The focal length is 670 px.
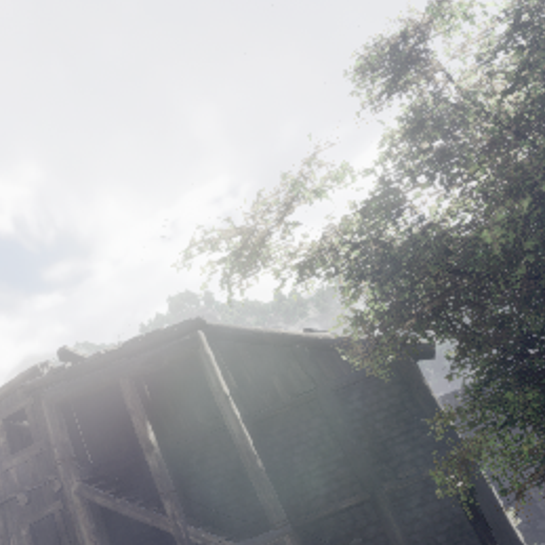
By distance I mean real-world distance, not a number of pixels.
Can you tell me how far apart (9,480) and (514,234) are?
1413cm

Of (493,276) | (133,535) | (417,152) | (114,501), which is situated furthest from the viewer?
(133,535)

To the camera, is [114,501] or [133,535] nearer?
[114,501]

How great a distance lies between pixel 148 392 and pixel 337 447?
549 centimetres

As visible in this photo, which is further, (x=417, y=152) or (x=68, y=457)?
(x=68, y=457)

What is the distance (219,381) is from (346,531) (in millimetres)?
5156

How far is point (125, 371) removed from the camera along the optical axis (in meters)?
18.1

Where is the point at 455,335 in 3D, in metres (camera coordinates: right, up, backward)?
(3.14, -1.15, -13.83)

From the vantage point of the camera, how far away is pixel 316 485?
1959 centimetres

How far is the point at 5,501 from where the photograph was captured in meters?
17.1

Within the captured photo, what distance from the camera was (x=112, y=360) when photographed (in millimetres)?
18095

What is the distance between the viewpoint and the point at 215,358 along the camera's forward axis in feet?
66.9

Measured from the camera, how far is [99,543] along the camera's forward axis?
17065 mm

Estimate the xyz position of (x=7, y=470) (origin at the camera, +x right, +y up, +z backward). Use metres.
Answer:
(-7.27, -5.43, -17.53)

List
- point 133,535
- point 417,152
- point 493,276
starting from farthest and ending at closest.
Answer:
point 133,535 > point 417,152 > point 493,276

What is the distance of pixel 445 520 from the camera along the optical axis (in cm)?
1936

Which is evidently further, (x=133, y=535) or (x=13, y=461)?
(x=133, y=535)

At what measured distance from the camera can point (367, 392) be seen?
66.7 feet

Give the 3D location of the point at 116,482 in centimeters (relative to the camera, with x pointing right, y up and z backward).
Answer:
(-456, -597, -1896)

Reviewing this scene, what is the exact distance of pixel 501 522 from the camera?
19.3 m

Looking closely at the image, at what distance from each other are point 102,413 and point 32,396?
257 centimetres

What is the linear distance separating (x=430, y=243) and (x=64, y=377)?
11.1m

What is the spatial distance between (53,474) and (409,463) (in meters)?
9.49
